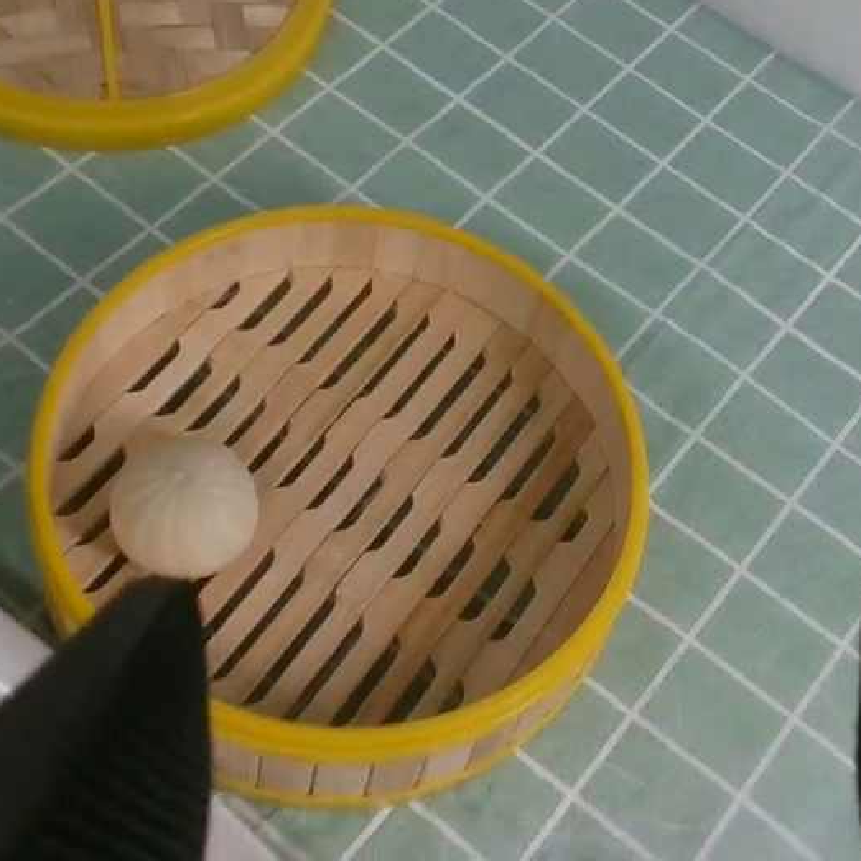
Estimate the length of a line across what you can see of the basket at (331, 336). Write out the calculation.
Actual size ≈ 22.5 cm
Opposite edges: (126, 282), (561, 704)
Size in the image = √((561 - 126)² + (704 - 282)²) = 606 px
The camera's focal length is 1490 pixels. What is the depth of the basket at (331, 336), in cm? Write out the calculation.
Depth = focal length × actual size / size in the image = 1490 × 22.5 / 606 = 55.3 cm
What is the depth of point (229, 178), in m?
0.686
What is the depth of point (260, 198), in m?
0.681
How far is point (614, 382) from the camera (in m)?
0.575
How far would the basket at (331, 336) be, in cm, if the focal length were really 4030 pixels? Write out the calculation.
Depth = focal length × actual size / size in the image = 4030 × 22.5 / 606 = 149.6 cm
